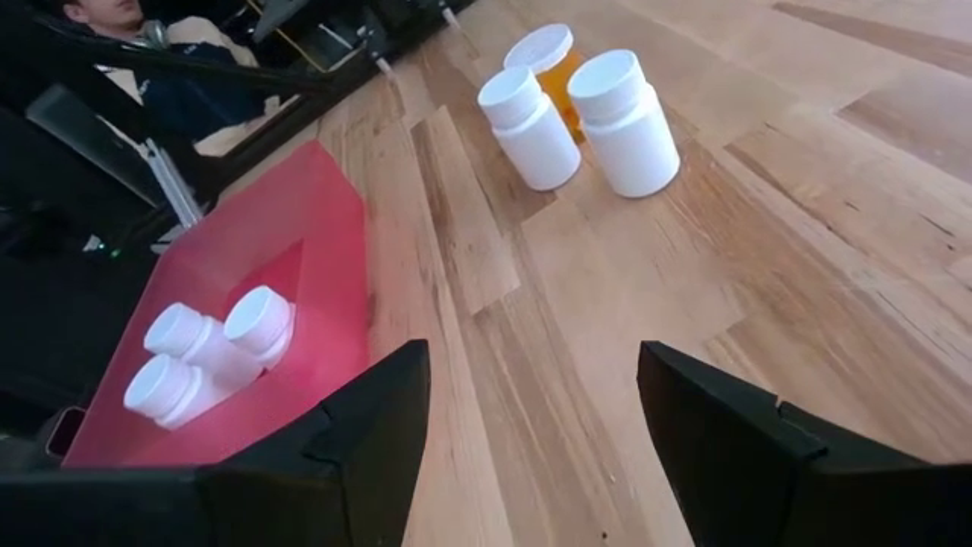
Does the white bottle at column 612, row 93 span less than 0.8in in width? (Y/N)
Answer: N.
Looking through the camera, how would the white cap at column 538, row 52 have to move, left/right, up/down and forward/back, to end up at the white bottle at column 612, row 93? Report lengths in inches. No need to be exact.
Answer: right 1 / down 2 / back 3
